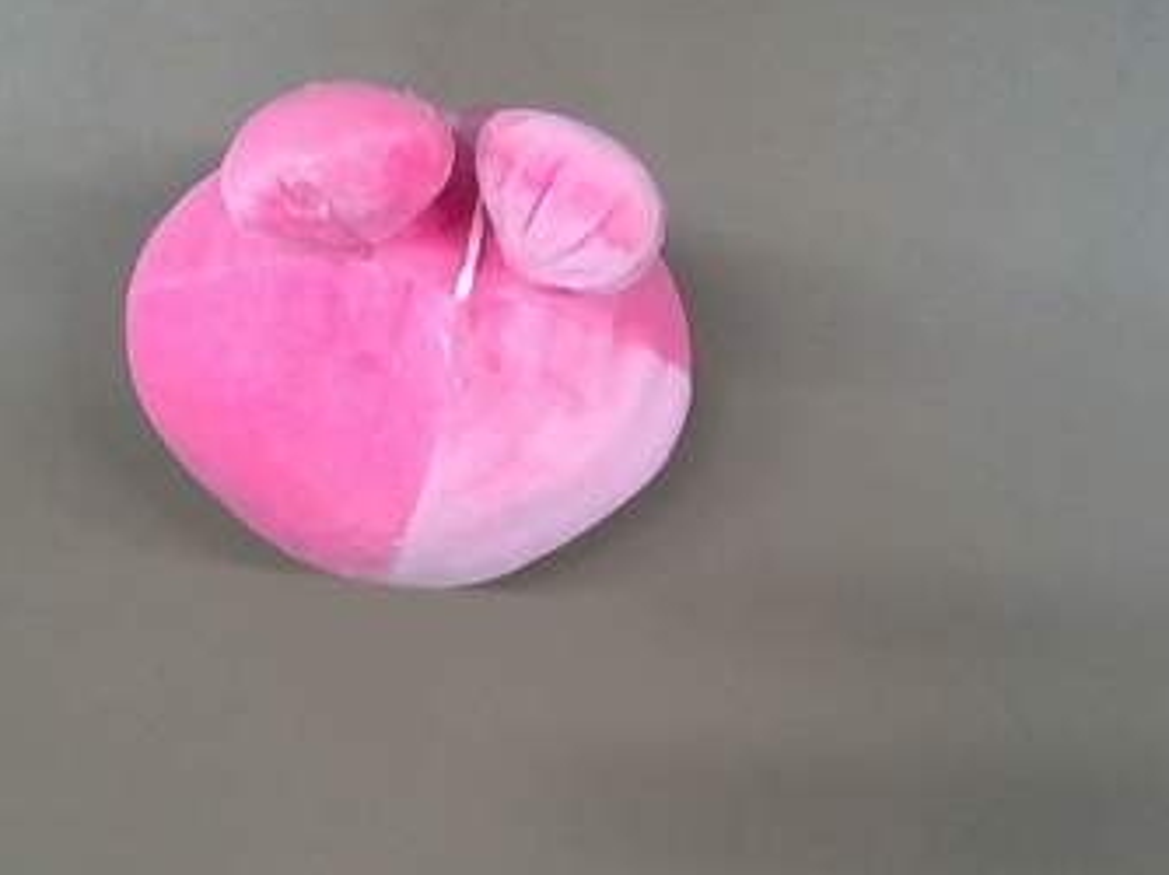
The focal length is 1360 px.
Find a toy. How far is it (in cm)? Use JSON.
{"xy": [411, 323], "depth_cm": 37.4}
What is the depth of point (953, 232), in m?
0.52
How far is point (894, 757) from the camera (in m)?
0.56
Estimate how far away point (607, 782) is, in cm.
55.8
